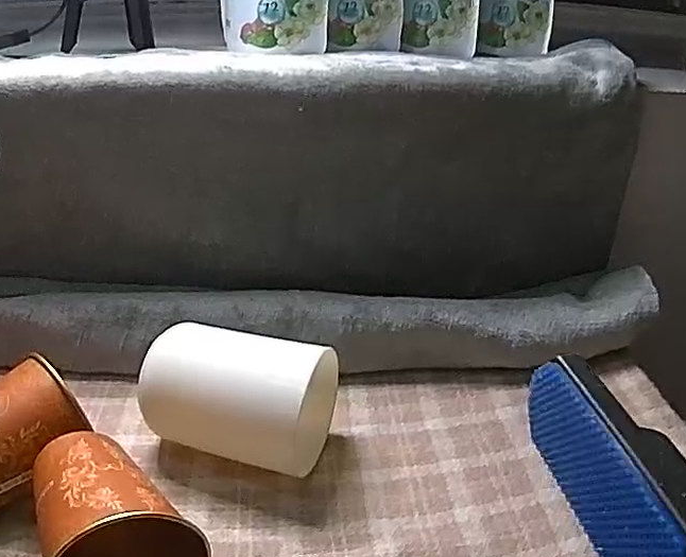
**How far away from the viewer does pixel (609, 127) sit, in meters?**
0.445 m

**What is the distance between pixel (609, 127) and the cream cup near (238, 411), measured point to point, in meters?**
0.324 m

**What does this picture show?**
A white cylindrical cup and two orange-brown patterned cups lie on a checked cloth in front of a grey fabric-covered ledge, with a blue and black object at the right.

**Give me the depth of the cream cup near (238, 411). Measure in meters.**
0.328 m

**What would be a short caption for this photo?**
Cups lying on a checked cloth

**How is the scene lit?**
Bright light comes from behind, leaving the front of the grey fabric in shadow.

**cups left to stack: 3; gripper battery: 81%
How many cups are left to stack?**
3 cups

